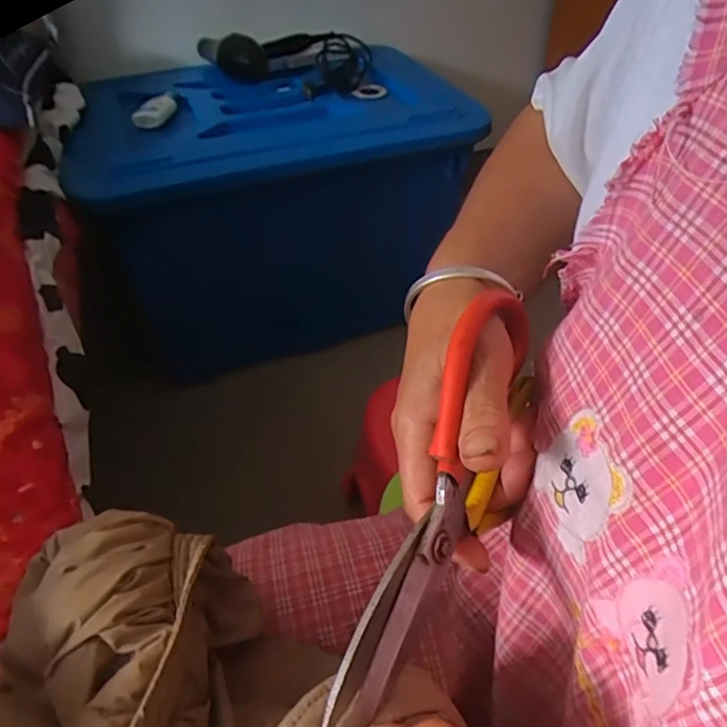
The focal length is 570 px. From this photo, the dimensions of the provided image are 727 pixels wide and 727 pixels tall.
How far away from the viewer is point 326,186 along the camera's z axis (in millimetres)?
1008

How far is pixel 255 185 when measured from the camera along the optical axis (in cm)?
94.5

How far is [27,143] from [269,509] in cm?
76.5

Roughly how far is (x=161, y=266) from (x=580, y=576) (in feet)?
3.051

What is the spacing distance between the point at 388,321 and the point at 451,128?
531mm

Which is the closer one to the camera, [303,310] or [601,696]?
[601,696]

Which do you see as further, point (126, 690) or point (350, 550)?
point (350, 550)

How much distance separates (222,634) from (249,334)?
38.67 inches

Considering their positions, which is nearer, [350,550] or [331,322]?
[350,550]

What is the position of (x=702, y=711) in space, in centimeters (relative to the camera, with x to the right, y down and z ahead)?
(9.5, 9.8, 16.0)

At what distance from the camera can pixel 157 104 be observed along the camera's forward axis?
1040 millimetres

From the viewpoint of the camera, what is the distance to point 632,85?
294 millimetres

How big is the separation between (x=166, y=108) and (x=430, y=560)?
1.056 m

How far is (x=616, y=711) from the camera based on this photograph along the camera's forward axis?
0.689ft

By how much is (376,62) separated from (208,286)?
0.616 metres

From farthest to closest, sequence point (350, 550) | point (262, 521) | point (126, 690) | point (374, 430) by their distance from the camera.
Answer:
point (262, 521) → point (374, 430) → point (350, 550) → point (126, 690)

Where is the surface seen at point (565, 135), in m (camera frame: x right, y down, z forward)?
(0.116, -0.131, 0.329)

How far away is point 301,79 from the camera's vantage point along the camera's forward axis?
3.811 ft

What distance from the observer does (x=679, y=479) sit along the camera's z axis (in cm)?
19.6

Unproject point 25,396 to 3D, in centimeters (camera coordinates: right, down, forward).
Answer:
(-29.3, 2.9, 49.5)

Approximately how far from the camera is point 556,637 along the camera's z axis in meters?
0.276

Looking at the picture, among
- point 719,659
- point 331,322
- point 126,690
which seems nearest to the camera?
point 719,659

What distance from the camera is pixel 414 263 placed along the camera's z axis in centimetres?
135.5
